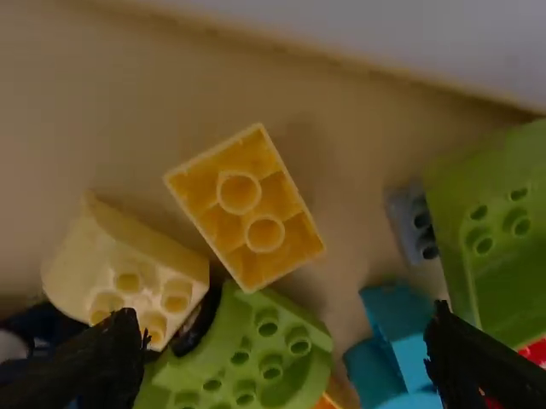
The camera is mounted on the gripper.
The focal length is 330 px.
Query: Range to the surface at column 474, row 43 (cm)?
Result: Roughly 12.0 centimeters.
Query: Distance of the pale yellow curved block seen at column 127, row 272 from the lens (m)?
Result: Roughly 0.110 meters.
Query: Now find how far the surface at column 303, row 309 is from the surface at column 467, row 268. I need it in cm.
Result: Roughly 6.7 centimeters.
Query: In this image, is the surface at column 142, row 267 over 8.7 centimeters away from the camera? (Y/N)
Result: Y.
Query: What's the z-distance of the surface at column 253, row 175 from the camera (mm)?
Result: Roughly 101 millimeters.
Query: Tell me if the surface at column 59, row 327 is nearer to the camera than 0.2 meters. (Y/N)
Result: Y.
